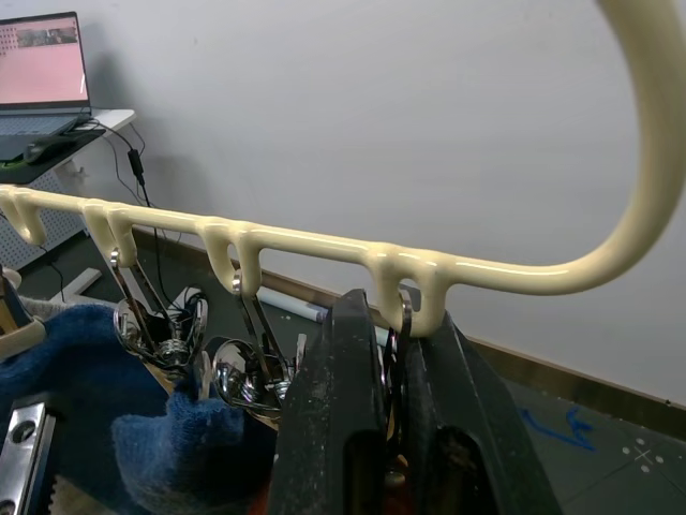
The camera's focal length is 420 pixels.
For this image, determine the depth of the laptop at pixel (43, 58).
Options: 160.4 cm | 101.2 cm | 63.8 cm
101.2 cm
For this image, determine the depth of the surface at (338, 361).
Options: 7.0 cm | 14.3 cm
7.0 cm
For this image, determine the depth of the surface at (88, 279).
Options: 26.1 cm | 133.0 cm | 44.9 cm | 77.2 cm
133.0 cm
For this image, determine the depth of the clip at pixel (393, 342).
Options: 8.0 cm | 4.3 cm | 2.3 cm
8.0 cm
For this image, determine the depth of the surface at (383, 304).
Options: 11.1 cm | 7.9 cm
7.9 cm
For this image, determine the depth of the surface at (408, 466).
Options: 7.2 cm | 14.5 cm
7.2 cm
